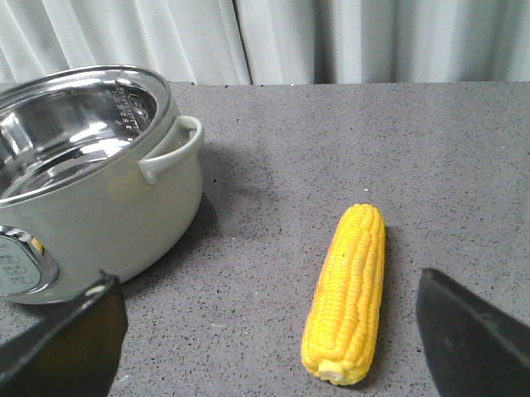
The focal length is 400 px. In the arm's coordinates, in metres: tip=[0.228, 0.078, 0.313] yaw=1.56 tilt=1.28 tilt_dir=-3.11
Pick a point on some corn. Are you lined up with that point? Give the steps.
Corn: at (339, 337)
Spot straight below the gripper: below the picture
Offset right in the picture ≈ 0.024 m
Offset up in the picture ≈ 0.077 m
Picture right, in the arm's axes = (cos(yaw), sin(yaw)) = (cos(1.56), sin(1.56)) = (0.011, 1.000)
Picture up, in the arm's axes = (-sin(yaw), cos(yaw)) = (-1.000, 0.011)
Move = offset right × picture right + offset up × picture up = 0.024 × (0.011, 1.000) + 0.077 × (-1.000, 0.011) = (-0.077, 0.025) m
Goal = tip + move = (0.228, 0.078) + (-0.077, 0.025) = (0.151, 0.103) m
Length of the move = √((-0.077)² + 0.025²) = 0.081 m
Lined up (within 0.02 m)? 0.081 ≥ 0.02, so no
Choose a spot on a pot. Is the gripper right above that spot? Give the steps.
Pot: at (102, 177)
Spot straight below the gripper: below the picture
Offset right in the picture ≈ -0.134 m
Offset up in the picture ≈ 0.181 m
Picture right, in the arm's axes = (cos(yaw), sin(yaw)) = (cos(1.56), sin(1.56)) = (0.011, 1.000)
Picture up, in the arm's axes = (-sin(yaw), cos(yaw)) = (-1.000, 0.011)
Move = offset right × picture right + offset up × picture up = -0.134 × (0.011, 1.000) + 0.181 × (-1.000, 0.011) = (-0.182, -0.132) m
Goal = tip + move = (0.228, 0.078) + (-0.182, -0.132) = (0.046, -0.054) m
Length of the move = √((-0.182)² + (-0.132)²) = 0.225 m
Lined up (within 0.02 m)? 0.225 ≥ 0.02, so no
